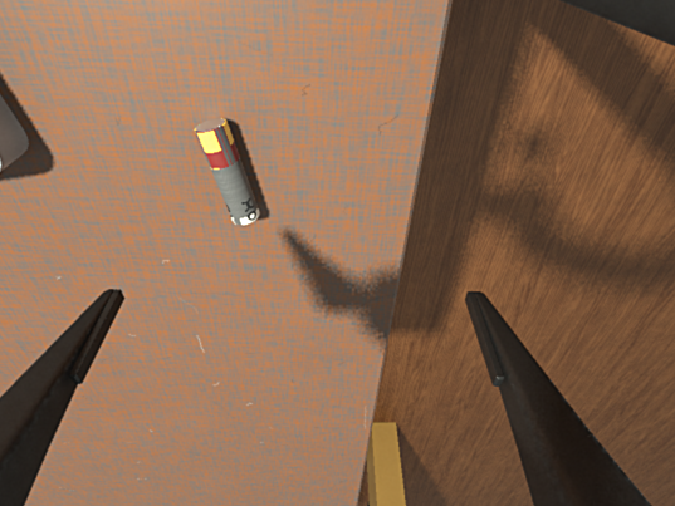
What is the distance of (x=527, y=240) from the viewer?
1.216 m

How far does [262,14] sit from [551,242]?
1.257 m

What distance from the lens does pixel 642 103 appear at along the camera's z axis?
95.1 centimetres

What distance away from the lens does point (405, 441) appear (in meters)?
2.033

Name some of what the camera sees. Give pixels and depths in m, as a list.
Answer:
- battery [228, 170]: 0.181 m

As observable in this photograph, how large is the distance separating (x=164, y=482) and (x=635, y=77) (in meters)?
1.156

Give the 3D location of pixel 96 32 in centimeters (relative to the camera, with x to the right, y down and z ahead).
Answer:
(-9.5, -8.7, 15.6)

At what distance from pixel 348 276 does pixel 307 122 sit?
0.098 m

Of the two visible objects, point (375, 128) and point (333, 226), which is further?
point (333, 226)

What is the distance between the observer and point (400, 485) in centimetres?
171.1

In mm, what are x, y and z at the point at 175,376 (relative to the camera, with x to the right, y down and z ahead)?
(-123, 93, 311)

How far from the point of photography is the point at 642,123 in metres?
0.983

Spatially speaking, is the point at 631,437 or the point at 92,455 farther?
the point at 631,437

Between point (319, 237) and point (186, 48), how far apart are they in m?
0.110

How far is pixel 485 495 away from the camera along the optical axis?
8.083 ft

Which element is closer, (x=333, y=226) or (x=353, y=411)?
(x=333, y=226)

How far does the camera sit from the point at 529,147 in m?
1.021

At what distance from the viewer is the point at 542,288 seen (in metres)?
1.346
